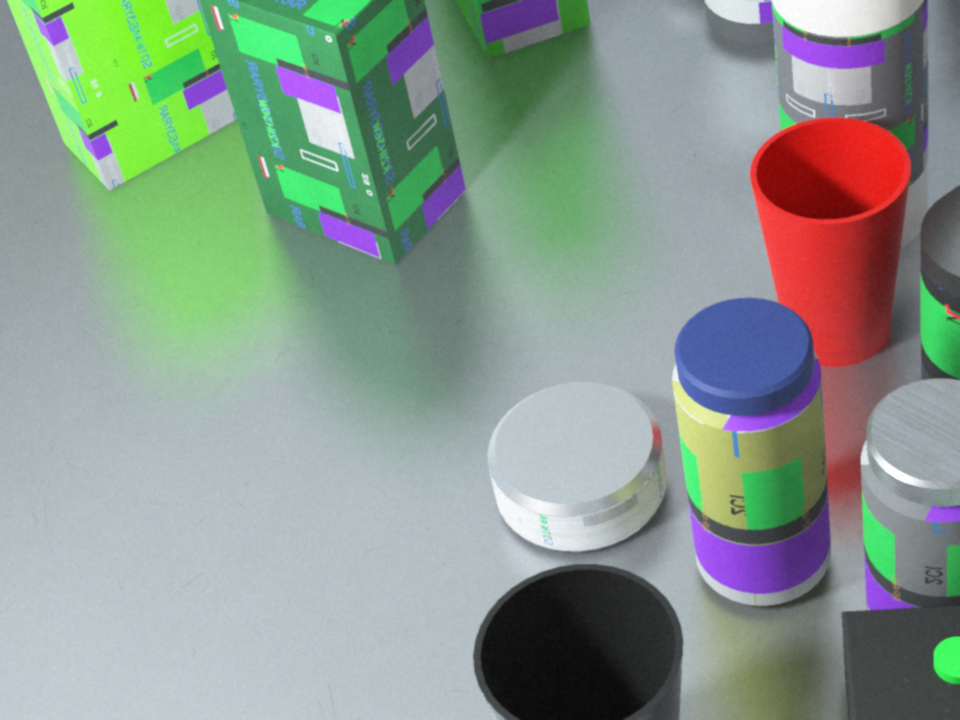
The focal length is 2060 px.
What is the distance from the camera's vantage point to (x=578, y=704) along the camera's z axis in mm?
901

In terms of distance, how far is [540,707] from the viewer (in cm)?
88.7

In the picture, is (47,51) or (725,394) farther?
(47,51)

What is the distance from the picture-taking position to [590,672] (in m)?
0.89

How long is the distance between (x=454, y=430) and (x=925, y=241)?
259 millimetres

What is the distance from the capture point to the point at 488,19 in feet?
4.08

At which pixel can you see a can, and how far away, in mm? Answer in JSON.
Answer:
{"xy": [578, 466], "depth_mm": 983}

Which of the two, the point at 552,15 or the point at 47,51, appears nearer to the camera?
the point at 47,51

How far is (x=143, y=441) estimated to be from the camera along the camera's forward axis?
1.09 meters

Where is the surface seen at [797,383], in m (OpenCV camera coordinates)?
(0.131, 0.010, 0.854)

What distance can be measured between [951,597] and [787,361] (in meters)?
0.13

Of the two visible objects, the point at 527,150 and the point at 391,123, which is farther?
the point at 527,150

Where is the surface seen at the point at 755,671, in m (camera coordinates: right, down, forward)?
(0.124, 0.141, 0.930)

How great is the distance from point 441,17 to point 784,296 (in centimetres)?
37.5

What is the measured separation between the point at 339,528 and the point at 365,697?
104 mm

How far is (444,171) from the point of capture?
1.16 meters

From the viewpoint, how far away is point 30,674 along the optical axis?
39.16 inches

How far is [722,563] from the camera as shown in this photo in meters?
0.94
